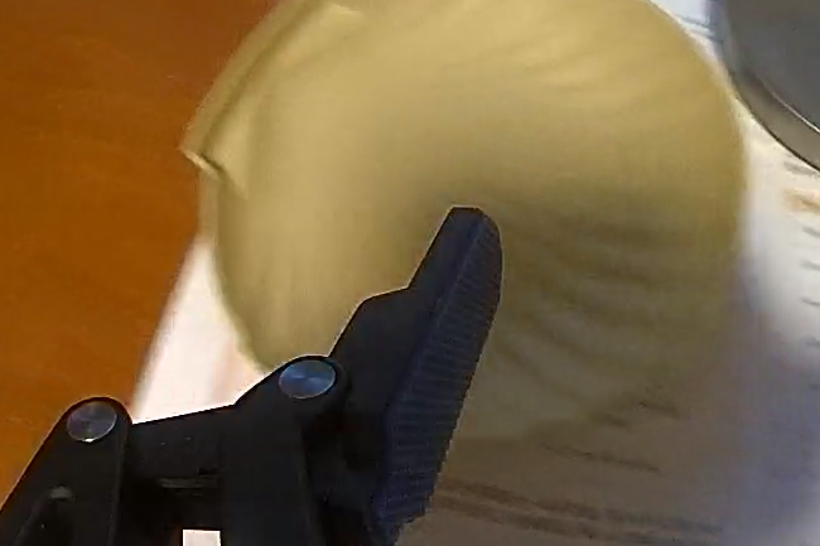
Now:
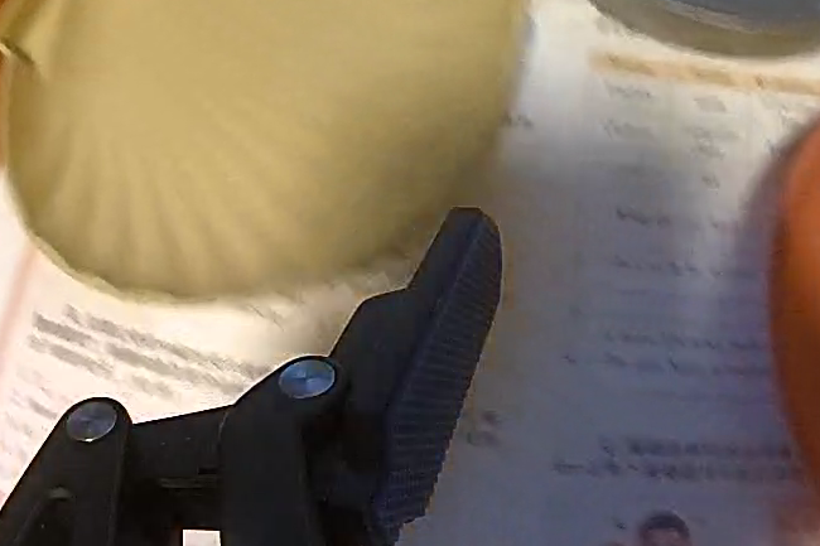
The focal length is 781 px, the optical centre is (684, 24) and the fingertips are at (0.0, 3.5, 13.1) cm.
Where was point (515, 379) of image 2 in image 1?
[724, 491]
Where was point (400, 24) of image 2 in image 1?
[612, 161]
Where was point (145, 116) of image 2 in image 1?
[356, 238]
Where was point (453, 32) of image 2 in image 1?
[667, 173]
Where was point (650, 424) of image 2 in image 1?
out of view
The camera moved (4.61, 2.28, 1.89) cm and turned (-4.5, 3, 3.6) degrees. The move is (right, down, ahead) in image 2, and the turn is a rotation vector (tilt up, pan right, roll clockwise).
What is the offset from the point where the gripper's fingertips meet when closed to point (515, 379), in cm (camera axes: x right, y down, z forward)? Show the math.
Same point in image 1: (724, 491)
Lens distortion: too large to triangulate
Estimated depth ≈ 15.6 cm
Right of the camera ≈ -3.7 cm
Down from the camera ≈ 7.8 cm
From the fingertips = (right, down, depth) - fingertips = (-3.7, 7.8, 15.6) - (0.0, 3.5, 13.1) = (-3.7, 4.3, 2.5) cm
Would closing now pinch that exact spot? no
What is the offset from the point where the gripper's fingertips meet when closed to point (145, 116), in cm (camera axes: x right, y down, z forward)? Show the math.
Same point in image 1: (356, 238)
Lens distortion: too large to triangulate
Estimated depth ≈ 16.3 cm
Right of the camera ≈ -13.7 cm
Down from the camera ≈ 2.3 cm
From the fingertips = (right, down, depth) - fingertips = (-13.7, 2.3, 16.3) - (0.0, 3.5, 13.1) = (-13.7, -1.2, 3.2) cm
Would closing now pinch that exact spot? no
